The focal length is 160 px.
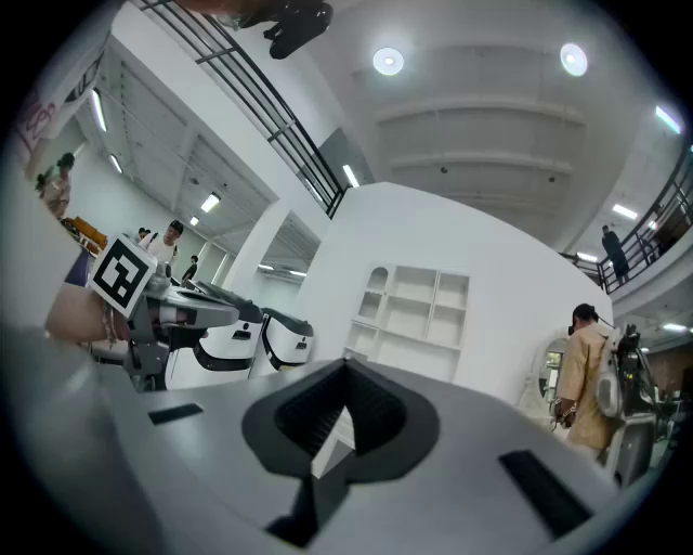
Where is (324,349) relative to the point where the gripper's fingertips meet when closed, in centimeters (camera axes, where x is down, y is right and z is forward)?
(77.1, -26.5, 168.1)

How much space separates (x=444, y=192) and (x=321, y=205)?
4370mm

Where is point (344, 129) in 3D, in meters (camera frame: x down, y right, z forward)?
(-3.766, -0.075, 3.271)

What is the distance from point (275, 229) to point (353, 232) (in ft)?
3.639

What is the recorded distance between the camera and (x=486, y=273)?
4.393 ft

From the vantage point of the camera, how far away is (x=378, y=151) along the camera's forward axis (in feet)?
13.627

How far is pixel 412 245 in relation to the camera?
1.852 m

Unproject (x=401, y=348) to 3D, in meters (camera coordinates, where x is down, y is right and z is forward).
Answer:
(0.669, 0.509, 1.445)

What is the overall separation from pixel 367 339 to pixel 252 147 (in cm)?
259.4

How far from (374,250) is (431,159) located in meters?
4.239

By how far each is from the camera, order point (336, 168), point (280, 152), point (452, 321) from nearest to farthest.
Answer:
point (452, 321)
point (280, 152)
point (336, 168)

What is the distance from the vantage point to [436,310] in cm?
138.2

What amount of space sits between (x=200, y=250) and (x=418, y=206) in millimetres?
7476

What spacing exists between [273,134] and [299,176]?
783 mm

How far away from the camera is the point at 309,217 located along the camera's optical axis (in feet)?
7.838

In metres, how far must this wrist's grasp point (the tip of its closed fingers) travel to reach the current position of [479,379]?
1.643

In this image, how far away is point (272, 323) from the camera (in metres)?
1.445

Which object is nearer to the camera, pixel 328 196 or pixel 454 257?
pixel 454 257

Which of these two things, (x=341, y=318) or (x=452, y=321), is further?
(x=341, y=318)

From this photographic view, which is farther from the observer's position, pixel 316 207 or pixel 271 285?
pixel 271 285

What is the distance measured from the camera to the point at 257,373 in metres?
1.238

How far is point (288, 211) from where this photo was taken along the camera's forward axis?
2.068 metres

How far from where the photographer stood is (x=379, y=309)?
1.438m

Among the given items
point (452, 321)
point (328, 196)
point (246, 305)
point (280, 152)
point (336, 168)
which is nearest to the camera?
point (246, 305)

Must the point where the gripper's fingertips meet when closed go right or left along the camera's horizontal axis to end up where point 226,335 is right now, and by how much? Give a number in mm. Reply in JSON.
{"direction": "left", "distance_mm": 856}

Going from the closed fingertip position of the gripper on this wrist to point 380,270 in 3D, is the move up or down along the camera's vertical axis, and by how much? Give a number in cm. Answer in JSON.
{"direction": "up", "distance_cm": 13.3}

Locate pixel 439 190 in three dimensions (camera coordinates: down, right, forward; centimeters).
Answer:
(-292.1, 301.8, 459.5)
